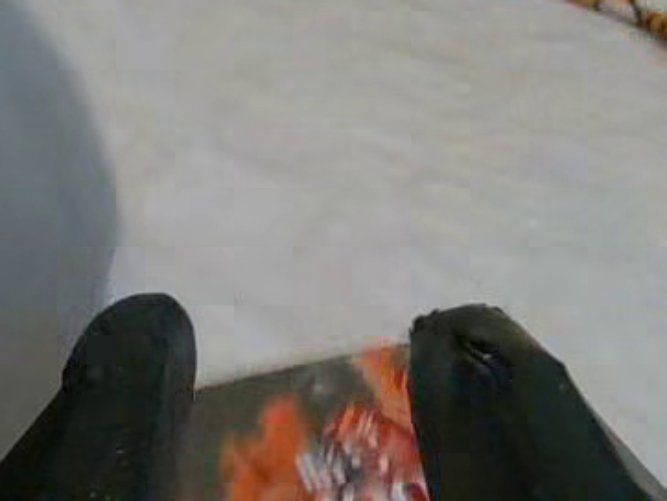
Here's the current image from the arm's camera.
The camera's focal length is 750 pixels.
<question>Now find how far the surface at (304, 56) is from the surface at (448, 128). Use a full sentence.</question>
<answer>Measured in 3D, the distance from the surface at (448, 128) to the surface at (304, 56) is 11.7 centimeters.</answer>
<question>Which of the surface at (334, 494) and the surface at (448, 128) is the camera farther from? Use a full sentence.</question>
<answer>Between the surface at (334, 494) and the surface at (448, 128), the object deeper in the scene is the surface at (448, 128).</answer>
<question>From the surface at (334, 494), how far is the surface at (437, 406)? Use a full sentence.</question>
<answer>The distance of the surface at (334, 494) from the surface at (437, 406) is about 17.6 centimeters.</answer>
<question>I want the one farther from the camera, the surface at (94, 461) or the surface at (251, 402). Use a full sentence.</question>
<answer>Of the surface at (94, 461) and the surface at (251, 402), the one with the larger depth is the surface at (251, 402).</answer>
<question>how far away is the surface at (437, 406) from the camera in this shot
Use a full sentence.</question>
<answer>The photo places the surface at (437, 406) at a depth of 9.2 centimeters.</answer>
<question>Is the surface at (634, 363) nearer the camera than the surface at (304, 56), or is it the reverse? Use a full sentence.</question>
<answer>Comparing how far the surface at (634, 363) and the surface at (304, 56) are from the camera, the nearer is the surface at (634, 363).</answer>
